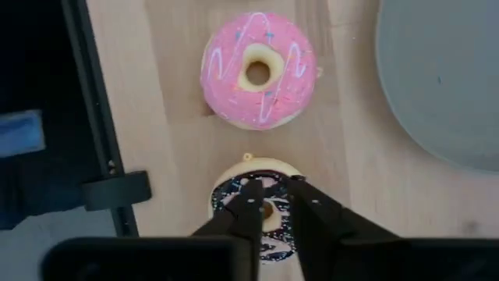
**Question:** Which has less clearance from the photo's top edge, the black frame rail at [94, 117] or the pink donut at [259, 71]?
**Answer:** the pink donut

**Question:** If the image were rotated 180 degrees in its own plane, which side of the pink donut at [259, 71] would the black frame rail at [94, 117] be on, left or right?
**Answer:** right

**Question:** When pixel columns are numbered from the right, which object has the smaller column index, the pink donut at [259, 71] or the black frame rail at [94, 117]?
**Answer:** the pink donut

